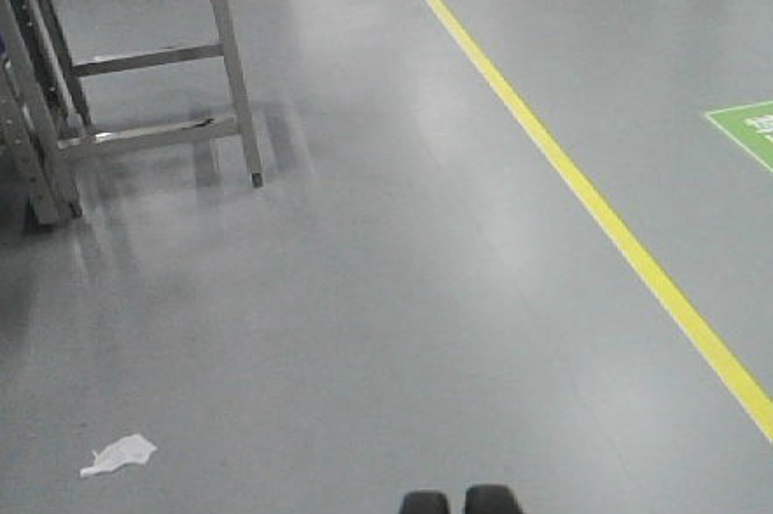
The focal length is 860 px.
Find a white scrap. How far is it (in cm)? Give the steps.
Pixel: (119, 457)
Opposite edges: (92, 461), (154, 445)
Span in the image = √((154 − 92)² + (461 − 445)²) = 64 px
Actual span ≈ 10.8 cm
Distance = focal length × actual span / span in the image = 860 × 10.8 / 64 = 145.1 cm
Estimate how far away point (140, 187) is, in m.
2.323
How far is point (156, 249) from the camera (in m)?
2.077
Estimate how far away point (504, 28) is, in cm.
314.7
